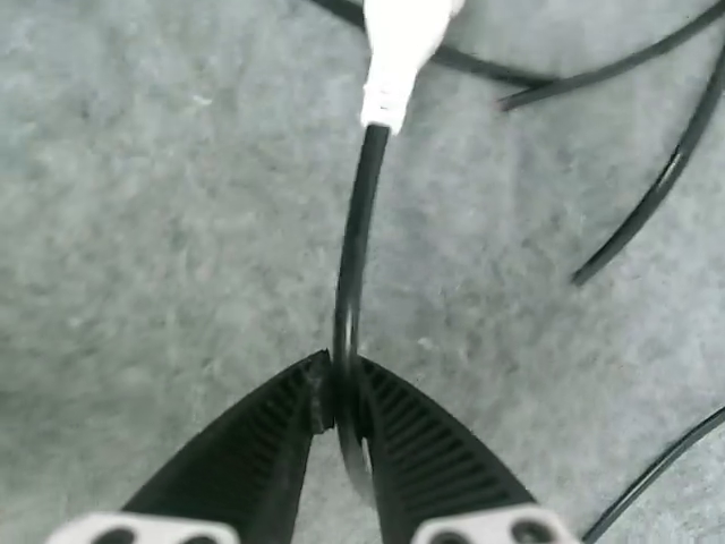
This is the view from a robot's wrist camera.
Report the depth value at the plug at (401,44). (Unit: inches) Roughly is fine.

5 in

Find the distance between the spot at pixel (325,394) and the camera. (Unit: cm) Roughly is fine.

12 cm

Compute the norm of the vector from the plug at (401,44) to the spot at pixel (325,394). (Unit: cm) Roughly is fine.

8 cm

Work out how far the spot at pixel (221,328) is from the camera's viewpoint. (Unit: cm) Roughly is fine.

16 cm

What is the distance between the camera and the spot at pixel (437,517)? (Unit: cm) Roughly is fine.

8 cm

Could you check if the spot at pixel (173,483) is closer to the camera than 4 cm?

no

